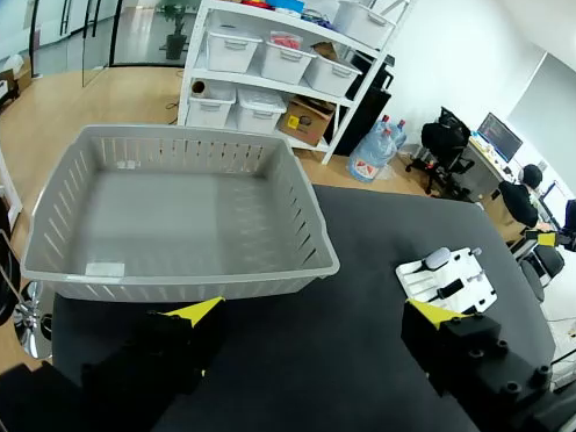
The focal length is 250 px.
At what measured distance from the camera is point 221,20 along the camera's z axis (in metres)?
1.255

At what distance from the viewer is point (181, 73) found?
234.5 centimetres

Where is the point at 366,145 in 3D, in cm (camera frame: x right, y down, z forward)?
(60.6, -55.2, 178.9)

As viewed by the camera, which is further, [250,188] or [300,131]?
[300,131]

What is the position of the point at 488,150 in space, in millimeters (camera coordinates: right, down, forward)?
(2111, -706, 1889)

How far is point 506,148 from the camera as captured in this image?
1.755 meters

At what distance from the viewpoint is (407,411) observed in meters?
0.212

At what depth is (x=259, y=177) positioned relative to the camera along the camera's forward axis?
16.53 inches

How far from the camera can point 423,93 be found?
1.951m

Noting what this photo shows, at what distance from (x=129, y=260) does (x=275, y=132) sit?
159.0 centimetres

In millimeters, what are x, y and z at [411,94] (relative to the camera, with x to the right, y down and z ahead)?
(1184, -1200, 1961)

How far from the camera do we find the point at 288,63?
1.222m

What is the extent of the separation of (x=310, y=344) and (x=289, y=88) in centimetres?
144.4

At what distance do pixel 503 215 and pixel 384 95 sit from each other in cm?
130.9

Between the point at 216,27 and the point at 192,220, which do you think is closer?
the point at 192,220

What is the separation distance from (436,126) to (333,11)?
4.417 feet

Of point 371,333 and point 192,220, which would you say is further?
point 192,220

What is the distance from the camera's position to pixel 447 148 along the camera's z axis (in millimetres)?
1809

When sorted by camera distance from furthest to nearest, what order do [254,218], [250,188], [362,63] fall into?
1. [362,63]
2. [250,188]
3. [254,218]

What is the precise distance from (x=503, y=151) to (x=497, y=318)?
98.61 inches

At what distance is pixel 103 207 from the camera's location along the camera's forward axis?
27.4cm

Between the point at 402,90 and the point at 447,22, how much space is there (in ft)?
2.889

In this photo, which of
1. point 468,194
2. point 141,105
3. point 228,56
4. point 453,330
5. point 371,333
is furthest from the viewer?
point 468,194
